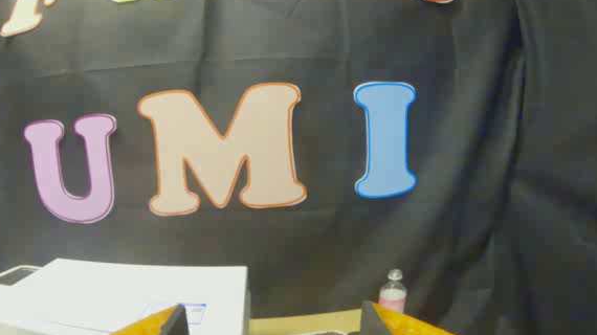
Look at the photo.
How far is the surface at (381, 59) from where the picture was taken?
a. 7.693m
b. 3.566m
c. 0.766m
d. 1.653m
c.
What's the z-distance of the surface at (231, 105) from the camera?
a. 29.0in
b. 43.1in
a.
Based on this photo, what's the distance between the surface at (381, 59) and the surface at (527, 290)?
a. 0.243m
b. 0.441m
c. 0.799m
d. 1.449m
c.
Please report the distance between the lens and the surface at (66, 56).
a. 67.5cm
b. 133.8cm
a.
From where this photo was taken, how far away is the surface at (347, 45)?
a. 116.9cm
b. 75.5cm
b.
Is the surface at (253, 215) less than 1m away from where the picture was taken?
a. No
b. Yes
b.
